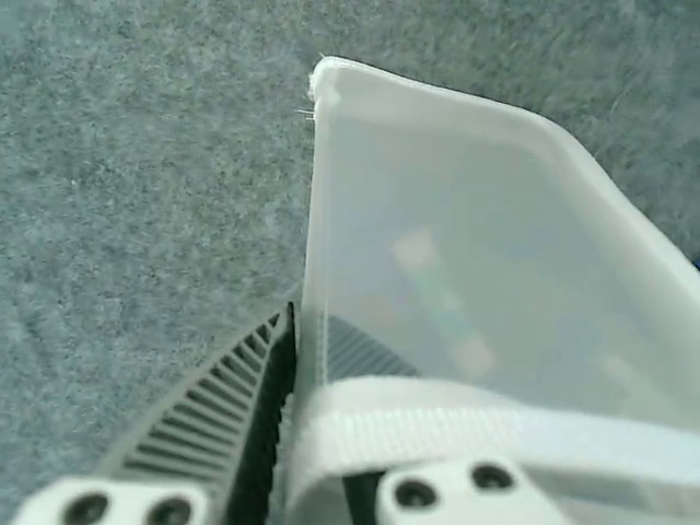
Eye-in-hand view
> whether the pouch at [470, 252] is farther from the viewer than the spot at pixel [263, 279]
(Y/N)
N.
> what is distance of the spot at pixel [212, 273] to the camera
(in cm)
23.6 centimeters.
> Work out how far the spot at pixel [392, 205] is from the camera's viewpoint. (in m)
0.186 meters.
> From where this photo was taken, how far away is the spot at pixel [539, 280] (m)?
0.194 meters.
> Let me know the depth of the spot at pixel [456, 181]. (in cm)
18.9 centimeters.
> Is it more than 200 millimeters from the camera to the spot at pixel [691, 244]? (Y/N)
Y.
